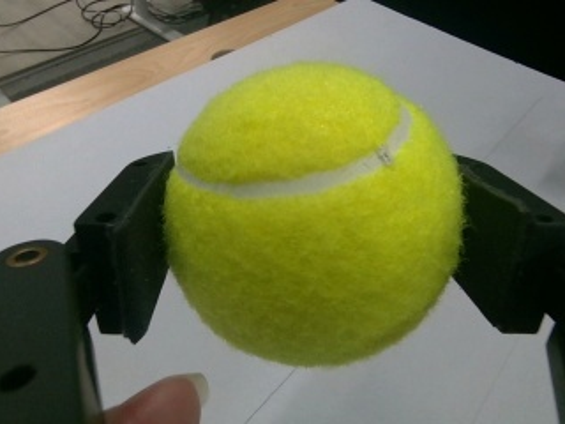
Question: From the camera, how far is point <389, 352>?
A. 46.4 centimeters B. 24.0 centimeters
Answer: B

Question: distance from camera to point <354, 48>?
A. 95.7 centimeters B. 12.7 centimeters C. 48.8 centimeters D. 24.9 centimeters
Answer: C

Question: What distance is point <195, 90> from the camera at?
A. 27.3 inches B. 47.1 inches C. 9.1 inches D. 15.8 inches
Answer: D

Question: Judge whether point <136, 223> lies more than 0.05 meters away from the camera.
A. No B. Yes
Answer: B

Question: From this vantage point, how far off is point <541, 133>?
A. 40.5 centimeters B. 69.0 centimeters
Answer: A

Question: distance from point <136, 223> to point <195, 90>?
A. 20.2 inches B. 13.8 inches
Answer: B

